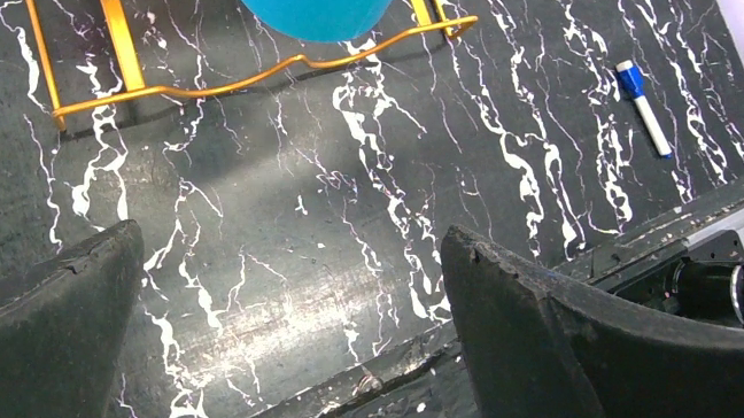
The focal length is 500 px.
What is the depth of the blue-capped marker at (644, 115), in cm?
53.4
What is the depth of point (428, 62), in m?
0.451
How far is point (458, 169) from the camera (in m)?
0.443
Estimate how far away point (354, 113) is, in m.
0.419
